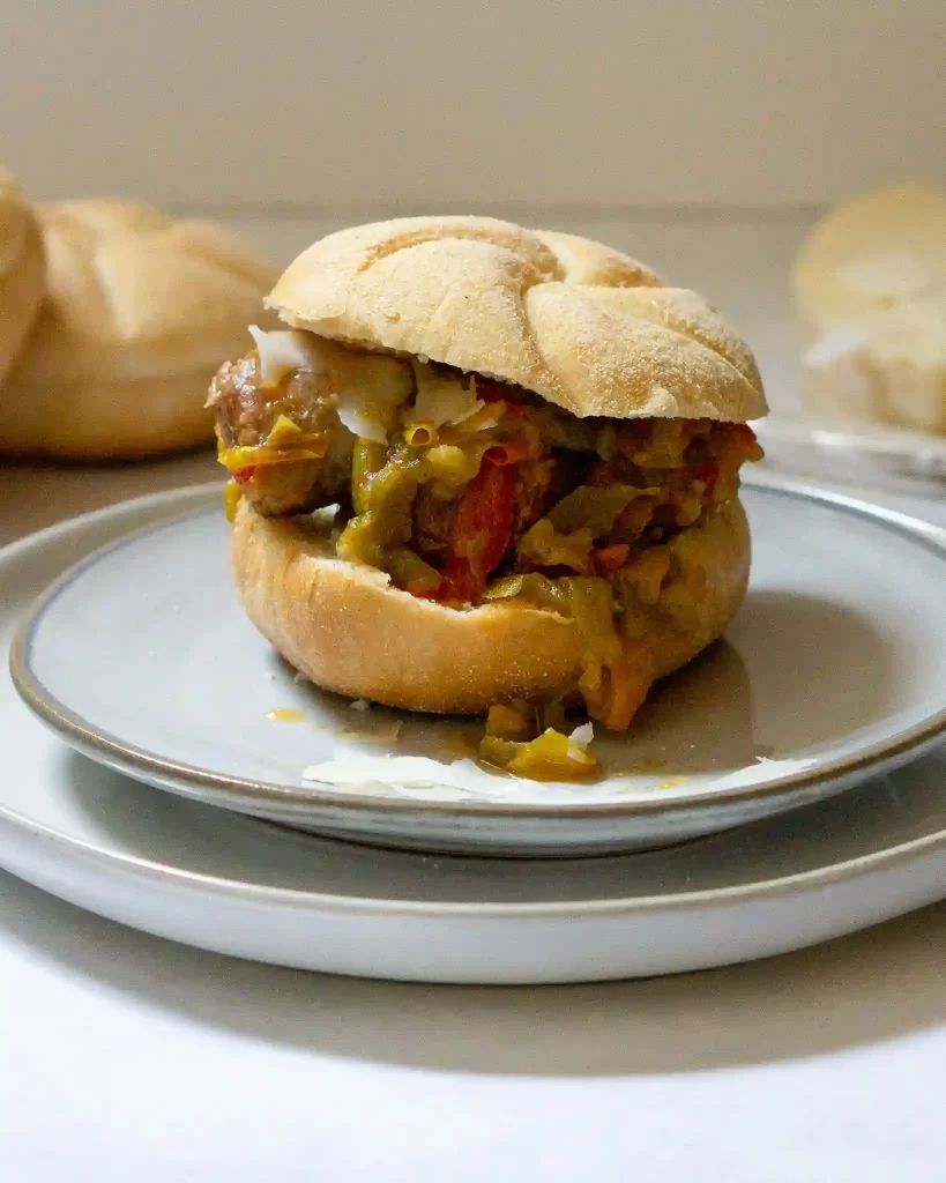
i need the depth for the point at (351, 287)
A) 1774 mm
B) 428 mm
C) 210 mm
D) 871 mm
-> B)
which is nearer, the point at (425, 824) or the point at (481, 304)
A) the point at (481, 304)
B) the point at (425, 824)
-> B)
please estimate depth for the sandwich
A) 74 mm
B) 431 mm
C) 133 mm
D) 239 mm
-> B)
